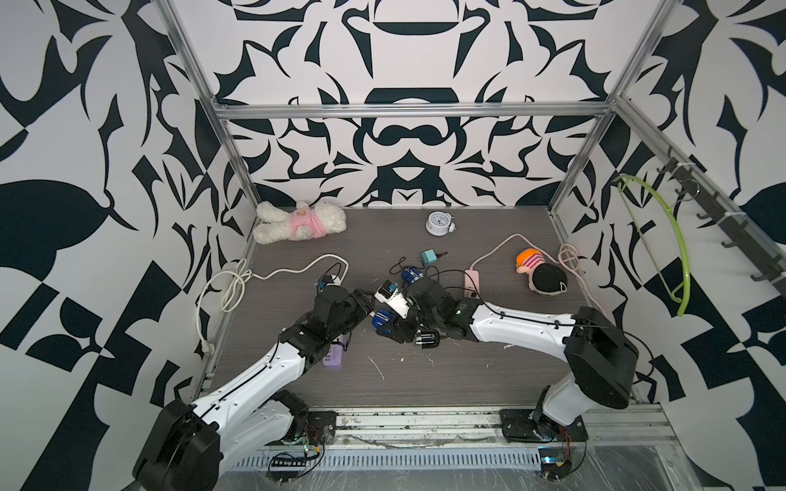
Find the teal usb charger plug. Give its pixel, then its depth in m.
(429, 256), 1.051 m
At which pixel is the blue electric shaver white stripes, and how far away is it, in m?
(380, 318), 0.792 m
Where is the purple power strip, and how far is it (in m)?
(334, 356), 0.837 m
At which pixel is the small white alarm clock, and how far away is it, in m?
(438, 223), 1.126 m
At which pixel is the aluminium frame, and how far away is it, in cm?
(632, 435), 74.4 cm
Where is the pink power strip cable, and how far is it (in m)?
(568, 255), 1.133 m
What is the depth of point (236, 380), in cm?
48.7
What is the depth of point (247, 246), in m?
1.172
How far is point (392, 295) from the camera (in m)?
0.715
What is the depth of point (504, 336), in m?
0.553
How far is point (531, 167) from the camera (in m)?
1.128
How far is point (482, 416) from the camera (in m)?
0.774
